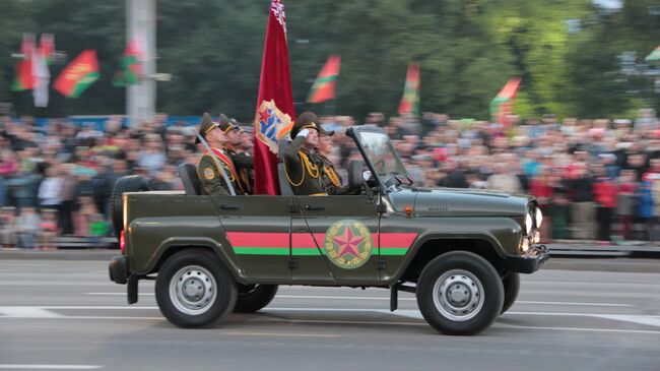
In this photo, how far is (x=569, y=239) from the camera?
1858cm

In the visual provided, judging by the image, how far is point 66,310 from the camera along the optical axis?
12266 millimetres

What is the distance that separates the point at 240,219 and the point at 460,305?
2123 mm

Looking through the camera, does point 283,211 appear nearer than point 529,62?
Yes

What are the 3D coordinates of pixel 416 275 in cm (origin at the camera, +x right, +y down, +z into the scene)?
(79, 82, 1069)

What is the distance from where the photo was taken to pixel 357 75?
3891 centimetres

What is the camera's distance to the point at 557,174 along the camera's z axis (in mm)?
18359

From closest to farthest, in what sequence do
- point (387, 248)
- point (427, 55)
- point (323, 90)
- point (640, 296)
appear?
point (387, 248) → point (640, 296) → point (323, 90) → point (427, 55)

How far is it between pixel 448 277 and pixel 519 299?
133 inches

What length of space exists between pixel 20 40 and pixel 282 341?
1324 inches

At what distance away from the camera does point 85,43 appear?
44.7 m

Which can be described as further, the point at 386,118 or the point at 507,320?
the point at 386,118

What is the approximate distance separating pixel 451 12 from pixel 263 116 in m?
29.1

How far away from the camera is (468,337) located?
33.6 ft

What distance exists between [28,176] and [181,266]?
10402 mm

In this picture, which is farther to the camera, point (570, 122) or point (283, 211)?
point (570, 122)

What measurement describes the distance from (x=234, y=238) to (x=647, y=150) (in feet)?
31.1

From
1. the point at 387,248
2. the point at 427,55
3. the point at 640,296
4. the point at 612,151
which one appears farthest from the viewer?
the point at 427,55

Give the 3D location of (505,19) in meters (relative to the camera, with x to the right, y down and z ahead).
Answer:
(6.36, -6.01, 42.62)

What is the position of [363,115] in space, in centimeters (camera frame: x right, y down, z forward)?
(110, -233, 3894)

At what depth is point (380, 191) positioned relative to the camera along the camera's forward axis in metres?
10.4

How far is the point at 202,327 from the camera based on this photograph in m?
10.8

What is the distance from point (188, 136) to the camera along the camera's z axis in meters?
21.2
